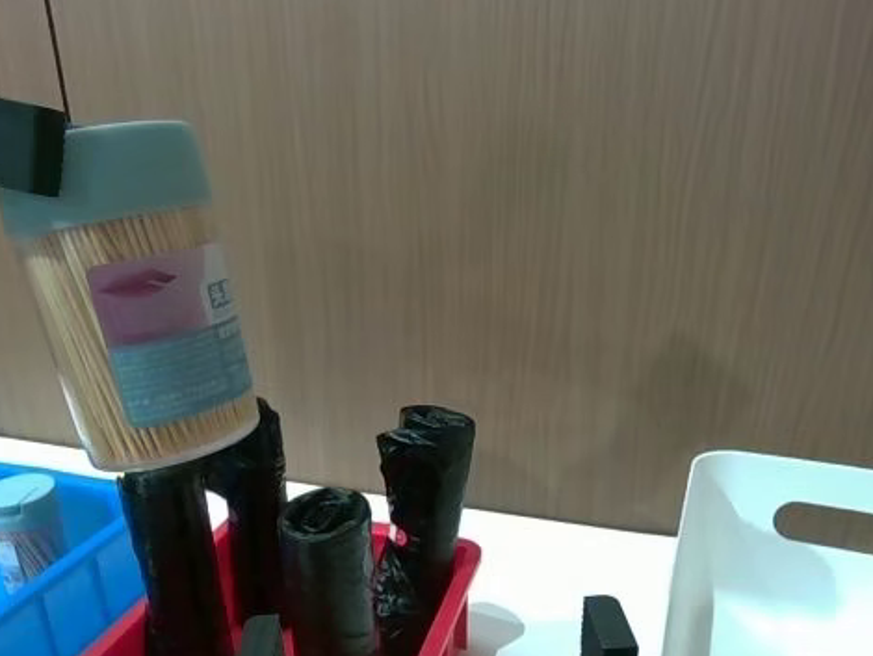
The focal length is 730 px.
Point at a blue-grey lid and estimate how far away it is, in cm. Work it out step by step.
Position in the image: (129, 170)
Edges: (90, 127), (109, 220)
Size in the image = sqrt((109 - 90)**2 + (220 - 127)**2) = 95 px
Actual size ~ 1.9 cm
Depth = focal length * actual size / size in the image = 730 * 1.9 / 95 = 14.6 cm
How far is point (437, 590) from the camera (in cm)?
44.1
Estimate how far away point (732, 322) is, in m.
0.53
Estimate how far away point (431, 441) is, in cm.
41.3
